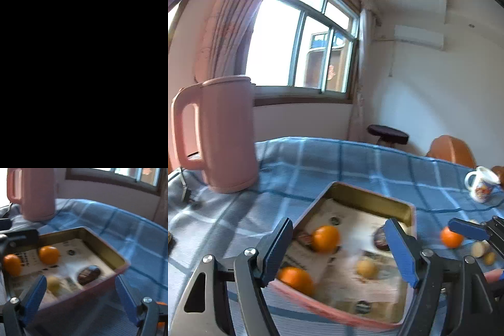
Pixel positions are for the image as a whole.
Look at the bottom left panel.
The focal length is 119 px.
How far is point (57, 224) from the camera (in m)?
0.371
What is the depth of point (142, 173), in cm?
149.5
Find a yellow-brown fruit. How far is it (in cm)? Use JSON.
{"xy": [55, 284], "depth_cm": 17.7}
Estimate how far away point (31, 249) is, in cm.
24.3
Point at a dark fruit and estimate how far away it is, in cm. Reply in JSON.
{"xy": [89, 272], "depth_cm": 18.8}
